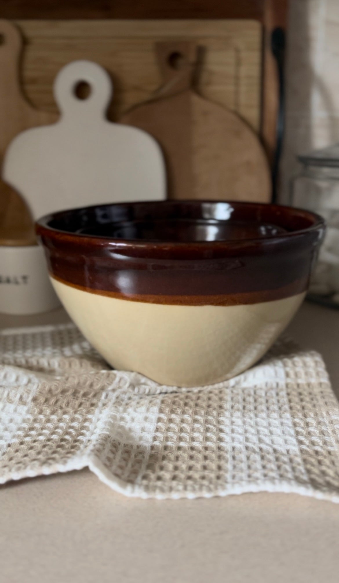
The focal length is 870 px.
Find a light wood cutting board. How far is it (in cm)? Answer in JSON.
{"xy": [200, 136], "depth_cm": 116.8}
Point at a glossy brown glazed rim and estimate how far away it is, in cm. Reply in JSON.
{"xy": [184, 259], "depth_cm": 71.1}
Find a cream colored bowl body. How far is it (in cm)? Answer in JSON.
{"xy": [178, 334], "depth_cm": 75.1}
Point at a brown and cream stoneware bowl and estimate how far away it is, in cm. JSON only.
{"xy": [181, 282], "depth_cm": 72.7}
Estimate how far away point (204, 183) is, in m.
1.182
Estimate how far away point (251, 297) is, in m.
0.748
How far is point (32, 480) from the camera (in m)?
0.696
